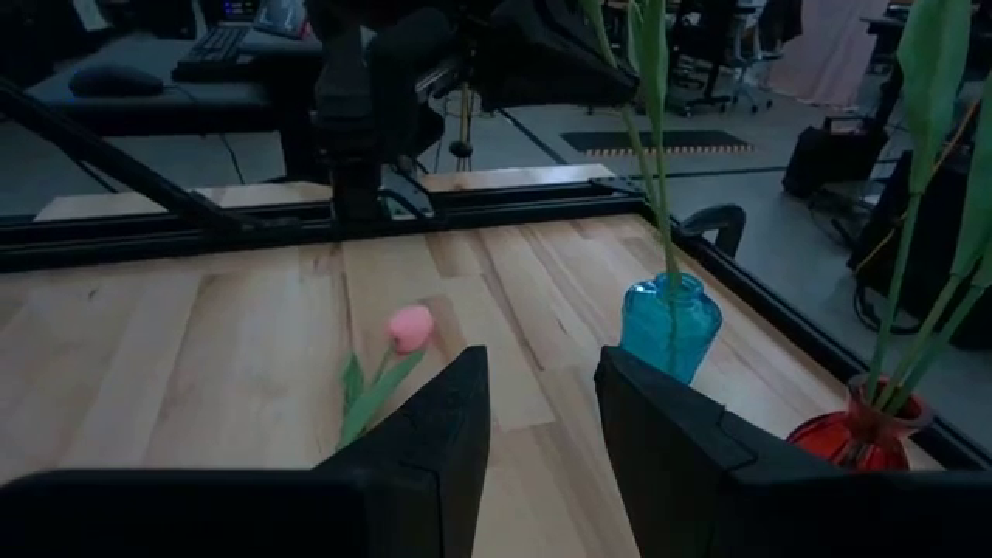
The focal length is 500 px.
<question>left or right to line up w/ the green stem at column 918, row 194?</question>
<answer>right</answer>
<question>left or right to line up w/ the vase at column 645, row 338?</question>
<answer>right</answer>
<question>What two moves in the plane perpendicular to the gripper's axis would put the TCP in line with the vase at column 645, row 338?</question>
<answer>right 3.7 in, then down 4.3 in</answer>
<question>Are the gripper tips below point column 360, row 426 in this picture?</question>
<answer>no</answer>
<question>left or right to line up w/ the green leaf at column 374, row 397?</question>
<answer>left</answer>
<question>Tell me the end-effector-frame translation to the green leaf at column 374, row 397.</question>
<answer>left 4.0 in, then down 5.8 in, then forward 8.2 in</answer>
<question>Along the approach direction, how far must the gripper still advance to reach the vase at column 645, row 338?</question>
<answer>around 8.9 in</answer>
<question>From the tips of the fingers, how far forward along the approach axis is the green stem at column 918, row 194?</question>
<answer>around 5.8 in</answer>
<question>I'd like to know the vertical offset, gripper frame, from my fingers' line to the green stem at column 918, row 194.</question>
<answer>up 0.4 in</answer>
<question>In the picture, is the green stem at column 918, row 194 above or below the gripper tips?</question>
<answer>above</answer>
